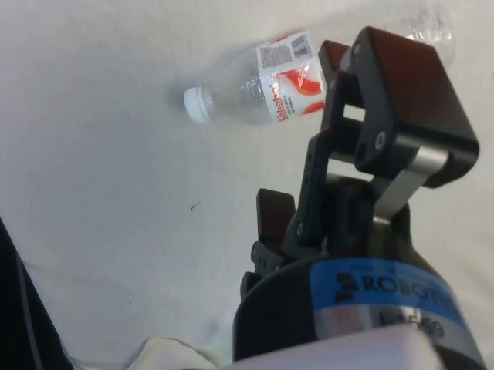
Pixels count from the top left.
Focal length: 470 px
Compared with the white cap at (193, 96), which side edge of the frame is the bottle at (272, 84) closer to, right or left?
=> right
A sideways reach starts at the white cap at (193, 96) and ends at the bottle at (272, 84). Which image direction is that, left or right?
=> right
